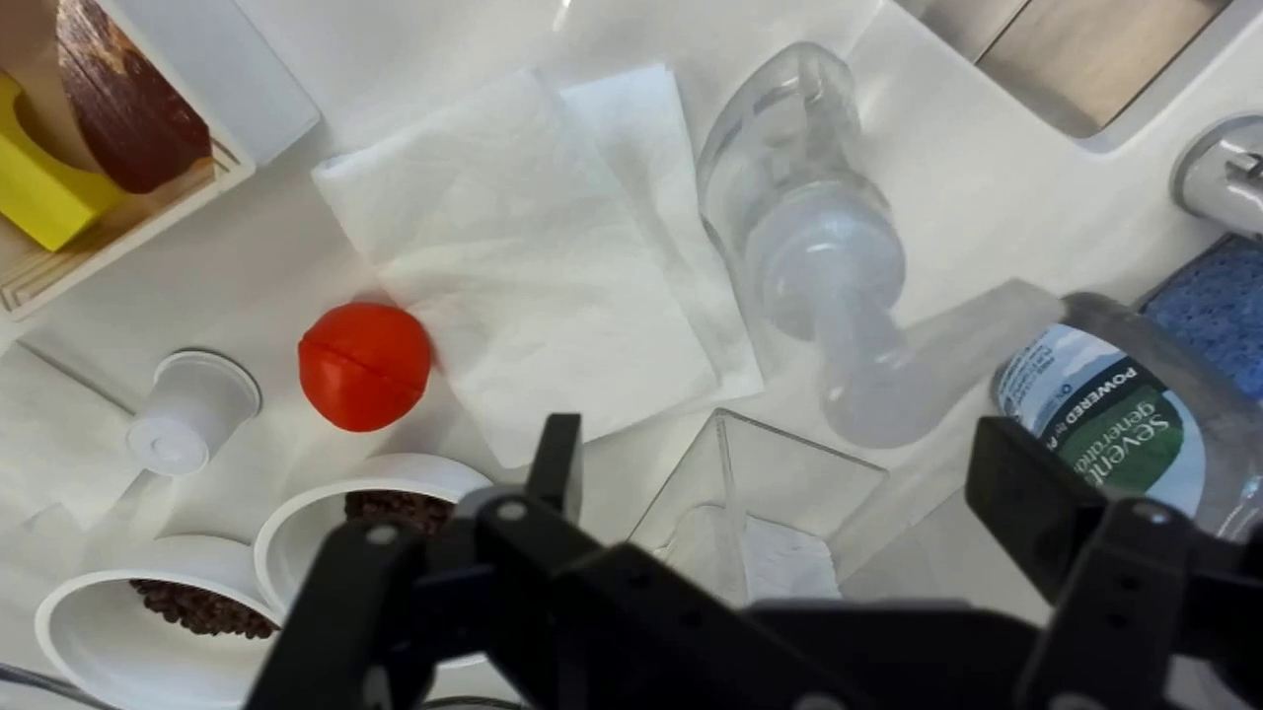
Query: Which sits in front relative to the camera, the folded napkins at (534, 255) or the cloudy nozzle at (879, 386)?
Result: cloudy nozzle
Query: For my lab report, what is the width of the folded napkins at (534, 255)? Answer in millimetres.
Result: 143
